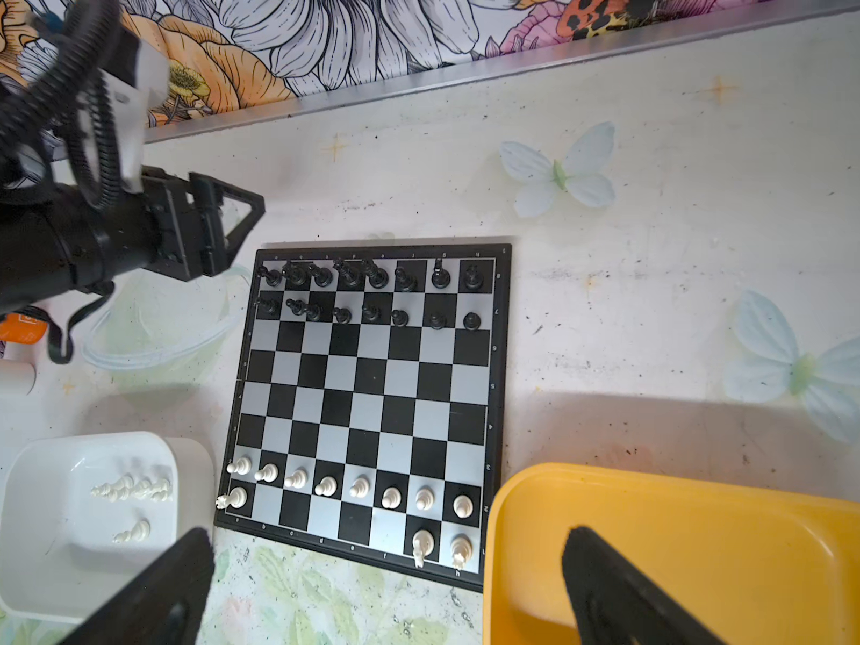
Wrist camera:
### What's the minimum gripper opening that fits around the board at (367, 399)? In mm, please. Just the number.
278

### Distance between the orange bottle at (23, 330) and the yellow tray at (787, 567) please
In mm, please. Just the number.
850

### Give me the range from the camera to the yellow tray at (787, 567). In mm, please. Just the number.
256

